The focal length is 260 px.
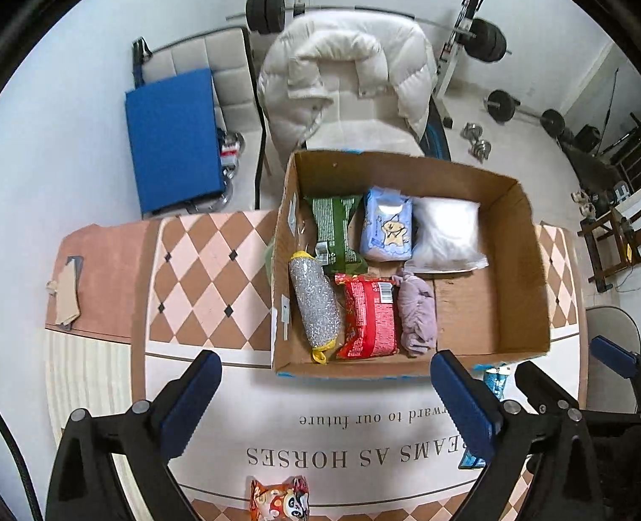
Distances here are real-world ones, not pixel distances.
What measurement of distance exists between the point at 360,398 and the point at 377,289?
0.150m

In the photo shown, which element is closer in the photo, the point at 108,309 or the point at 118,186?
the point at 108,309

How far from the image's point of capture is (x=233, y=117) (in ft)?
2.631

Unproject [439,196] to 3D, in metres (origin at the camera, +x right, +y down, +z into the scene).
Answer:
(0.182, -0.101, 0.361)

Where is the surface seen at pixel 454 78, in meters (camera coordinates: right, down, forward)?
(1.092, -1.536, 1.552)

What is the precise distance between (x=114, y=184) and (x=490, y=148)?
76.24 inches

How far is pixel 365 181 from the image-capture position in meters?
0.345

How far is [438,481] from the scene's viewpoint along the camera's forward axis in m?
0.261

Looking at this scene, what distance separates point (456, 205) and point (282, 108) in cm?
69.0

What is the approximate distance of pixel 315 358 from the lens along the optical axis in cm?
31.6

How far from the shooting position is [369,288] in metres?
0.320

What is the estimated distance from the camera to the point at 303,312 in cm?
30.1

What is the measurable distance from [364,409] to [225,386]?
19.6 centimetres

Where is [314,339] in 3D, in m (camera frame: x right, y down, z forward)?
(-0.008, 0.094, 0.301)

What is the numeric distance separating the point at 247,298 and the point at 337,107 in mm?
776

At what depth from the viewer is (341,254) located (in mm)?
322

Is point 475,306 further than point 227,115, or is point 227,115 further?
point 227,115

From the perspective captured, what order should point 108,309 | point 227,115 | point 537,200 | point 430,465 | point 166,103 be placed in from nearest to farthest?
point 430,465 → point 108,309 → point 166,103 → point 227,115 → point 537,200

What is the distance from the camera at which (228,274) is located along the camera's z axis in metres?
0.369

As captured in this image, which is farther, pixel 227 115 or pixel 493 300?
pixel 227 115

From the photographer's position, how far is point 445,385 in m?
0.092

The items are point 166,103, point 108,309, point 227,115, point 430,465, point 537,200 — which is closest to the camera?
point 430,465

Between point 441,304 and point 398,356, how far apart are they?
0.327ft
